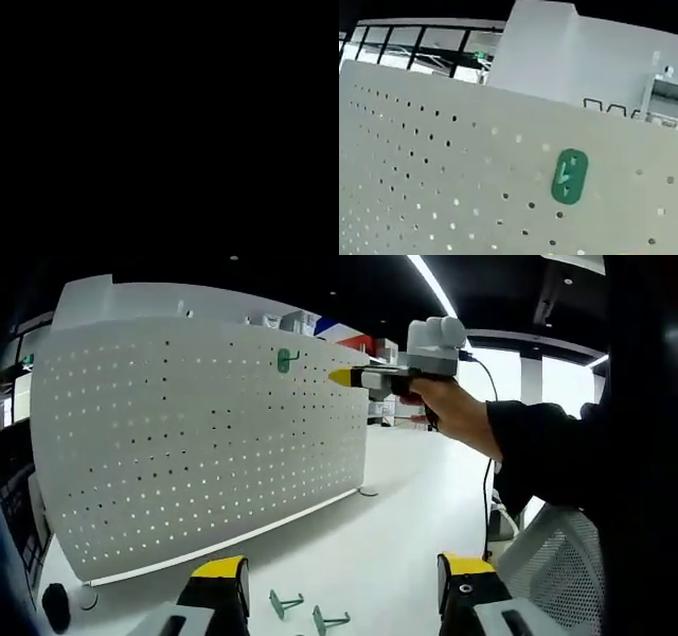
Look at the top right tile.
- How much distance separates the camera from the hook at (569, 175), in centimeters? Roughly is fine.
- 21 cm.
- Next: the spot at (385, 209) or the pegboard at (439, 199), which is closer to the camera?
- The pegboard at (439, 199).
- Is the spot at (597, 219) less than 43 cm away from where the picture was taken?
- Yes.
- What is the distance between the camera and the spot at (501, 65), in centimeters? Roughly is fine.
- 294 cm.
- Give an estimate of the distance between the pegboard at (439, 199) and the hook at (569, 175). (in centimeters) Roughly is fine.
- 14 cm.
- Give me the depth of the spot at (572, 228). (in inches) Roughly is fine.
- 8 in.
